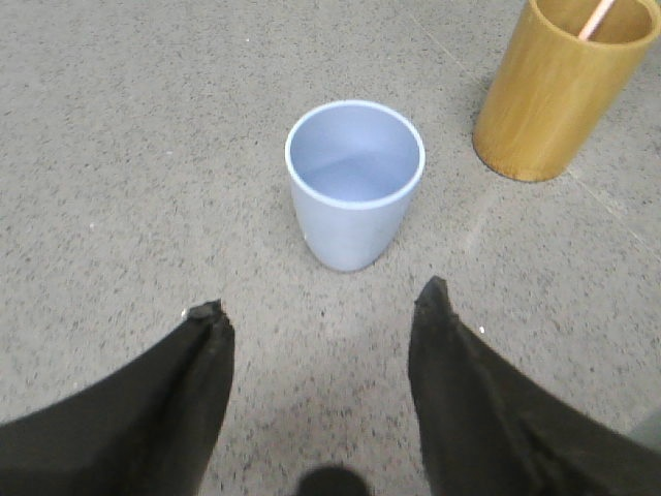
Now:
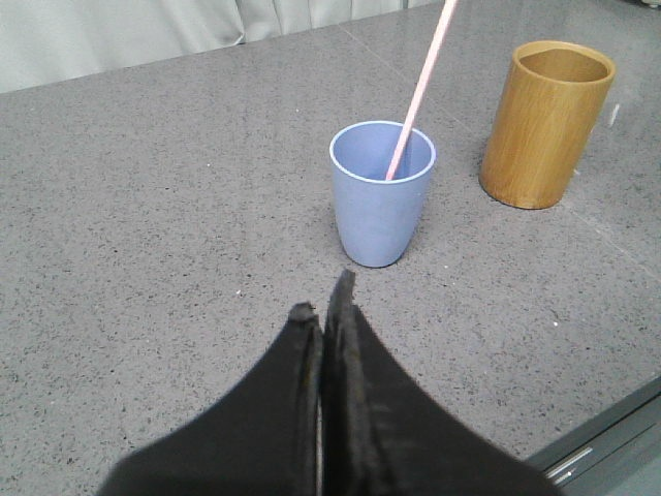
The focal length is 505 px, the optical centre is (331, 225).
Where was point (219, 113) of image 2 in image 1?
[148, 46]
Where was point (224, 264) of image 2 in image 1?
[164, 273]
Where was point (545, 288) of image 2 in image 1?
[547, 291]
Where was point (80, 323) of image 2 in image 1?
out of view
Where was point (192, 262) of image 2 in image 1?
[124, 272]
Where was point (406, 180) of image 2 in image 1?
[385, 202]
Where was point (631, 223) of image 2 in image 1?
[648, 198]
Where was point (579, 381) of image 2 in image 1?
hidden
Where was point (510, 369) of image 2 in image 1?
hidden
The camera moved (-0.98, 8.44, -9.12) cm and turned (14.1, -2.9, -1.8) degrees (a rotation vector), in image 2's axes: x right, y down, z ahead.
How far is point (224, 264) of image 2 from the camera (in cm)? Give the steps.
Match in image 1: (164, 273)
Lens distortion: small
Corrected for the turn = (164, 273) rotated by (-14.1, 2.9, 1.8) degrees = (180, 397)
Disparity in y = 397 − 264 = 133 px
Pixels from centre = 397 − 225 = 172 px
Depth = (focal length × move down − pixels from centre × move ahead) / disparity = (505 × 8.44 − 172 × (-9.12)) / 133 = (4262.2 − (-1568.64)) / 133 = 5830.84 / 133 = 43.8 cm
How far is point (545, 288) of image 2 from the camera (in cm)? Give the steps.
Match in image 1: (547, 291)
Lens distortion: small
Corrected for the turn = (547, 291) rotated by (-14.1, 2.9, 1.8) degrees = (590, 436)
Disparity in y = 436 − 288 = 148 px
Pixels from centre = 436 − 225 = 211 px
Depth = (focal length × move down − pixels from centre × move ahead) / disparity = (505 × 8.44 − 211 × (-9.12)) / 148 = (4262.2 − (-1924.32)) / 148 = 6186.52 / 148 = 41.8 cm
